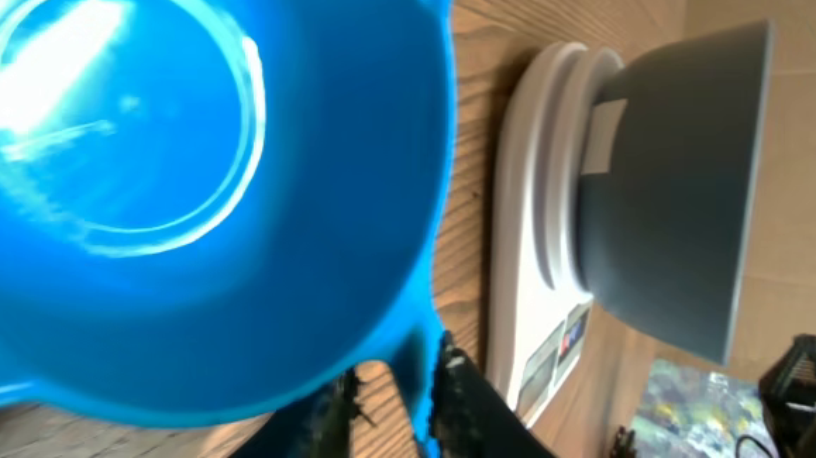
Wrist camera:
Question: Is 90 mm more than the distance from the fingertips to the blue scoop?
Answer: yes

